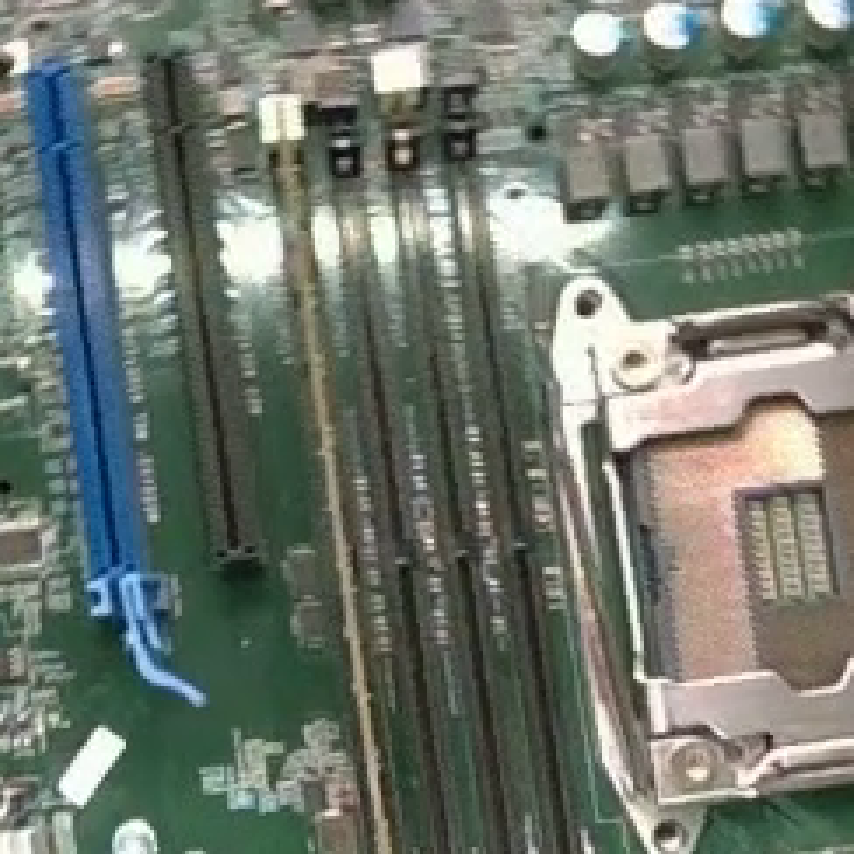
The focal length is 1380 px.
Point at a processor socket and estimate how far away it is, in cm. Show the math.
Position in the image: (785, 547)
Endpoints: (754, 308), (827, 785)
Size in the image = sqrt((827 - 754)^2 + (785 - 308)^2) = 483 px
True size: about 8.3 cm
Distance from the camera = focal length * true size / size in the image = 1380 * 8.3 / 483 = 23.7 cm
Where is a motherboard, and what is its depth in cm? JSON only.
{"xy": [404, 463], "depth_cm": 24.2}
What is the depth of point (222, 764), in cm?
24.2
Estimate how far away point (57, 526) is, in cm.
24.5
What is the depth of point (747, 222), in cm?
24.5
